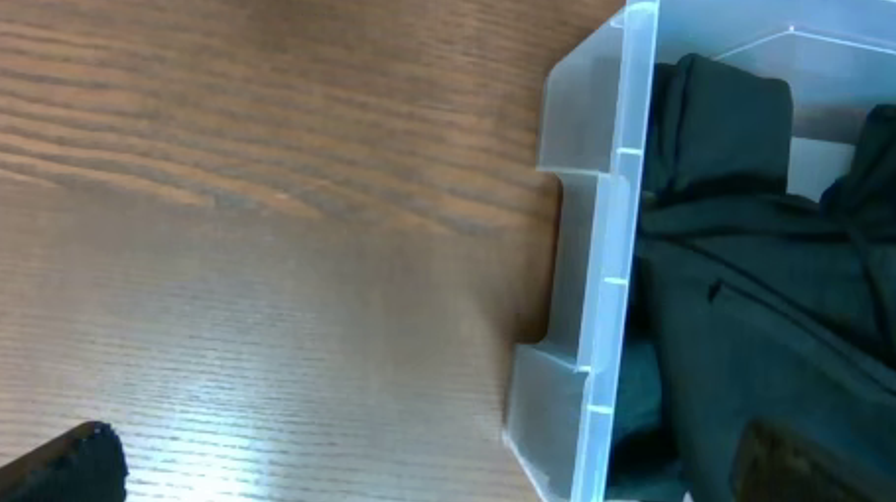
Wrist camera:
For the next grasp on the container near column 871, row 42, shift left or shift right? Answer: It's right for the container near column 871, row 42.
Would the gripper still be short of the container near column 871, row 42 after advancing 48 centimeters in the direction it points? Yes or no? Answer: No.
